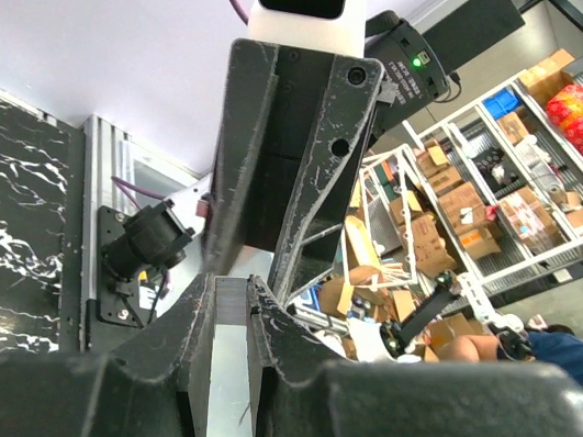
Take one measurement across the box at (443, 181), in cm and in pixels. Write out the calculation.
Actual size ~ 24.2 cm
Endpoints: (433, 188), (458, 173)
Apparent size = sqrt((458 - 433)**2 + (188 - 173)**2) = 29 px
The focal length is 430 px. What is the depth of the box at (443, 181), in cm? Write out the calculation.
Depth = focal length * actual size / apparent size = 430 * 24.2 / 29 = 358.8 cm
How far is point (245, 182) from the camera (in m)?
0.179
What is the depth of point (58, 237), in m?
0.608
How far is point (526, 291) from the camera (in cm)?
346.7
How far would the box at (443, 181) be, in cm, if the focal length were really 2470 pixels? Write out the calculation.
Depth = focal length * actual size / apparent size = 2470 * 24.2 / 29 = 2061.2 cm
